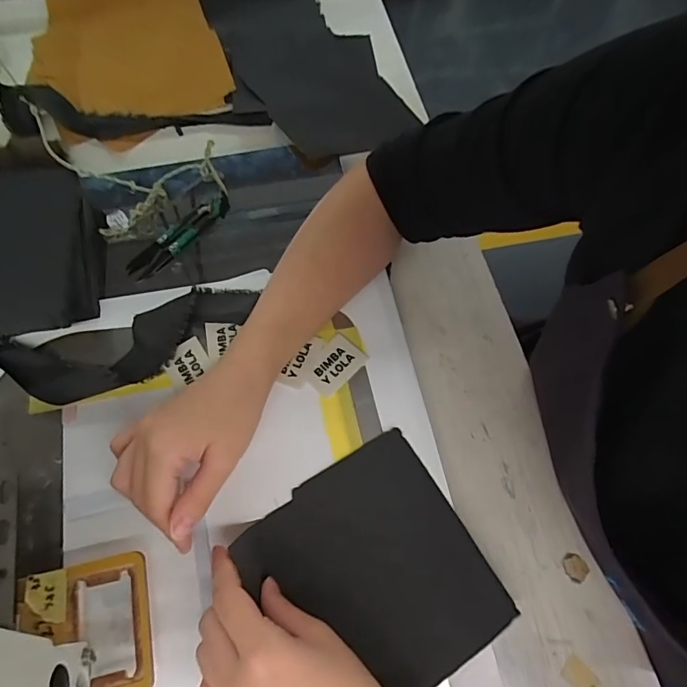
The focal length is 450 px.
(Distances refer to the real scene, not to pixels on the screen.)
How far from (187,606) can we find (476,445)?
0.805 feet

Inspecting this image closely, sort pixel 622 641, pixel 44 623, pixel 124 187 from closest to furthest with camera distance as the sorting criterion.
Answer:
pixel 44 623
pixel 622 641
pixel 124 187

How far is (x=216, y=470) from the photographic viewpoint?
0.28m

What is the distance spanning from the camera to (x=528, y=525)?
34.8 cm

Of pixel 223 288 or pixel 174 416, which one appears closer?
pixel 174 416

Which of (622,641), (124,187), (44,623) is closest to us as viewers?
(44,623)

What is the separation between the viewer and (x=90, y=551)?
30.6 centimetres

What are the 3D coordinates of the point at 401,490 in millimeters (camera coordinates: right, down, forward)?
(44, 111, 337)

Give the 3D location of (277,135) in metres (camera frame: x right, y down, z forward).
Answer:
(-0.069, -0.216, 0.478)

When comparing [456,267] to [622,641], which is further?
[456,267]

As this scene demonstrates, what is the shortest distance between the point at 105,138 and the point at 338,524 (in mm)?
445

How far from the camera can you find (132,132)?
1.561 ft

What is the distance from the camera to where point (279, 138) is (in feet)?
1.56

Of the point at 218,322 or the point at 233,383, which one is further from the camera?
the point at 218,322

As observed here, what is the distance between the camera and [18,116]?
1.512 feet

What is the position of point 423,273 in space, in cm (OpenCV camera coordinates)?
(7.5, -6.5, 42.7)

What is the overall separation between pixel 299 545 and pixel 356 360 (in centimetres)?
14.7

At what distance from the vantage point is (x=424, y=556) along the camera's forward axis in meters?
0.32

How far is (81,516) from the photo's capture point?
1.032 feet

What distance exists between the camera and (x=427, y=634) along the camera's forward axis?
0.984 ft

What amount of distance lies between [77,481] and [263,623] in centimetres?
18.0

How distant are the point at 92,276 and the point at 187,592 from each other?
0.27 m

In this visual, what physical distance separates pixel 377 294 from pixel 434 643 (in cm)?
26.6
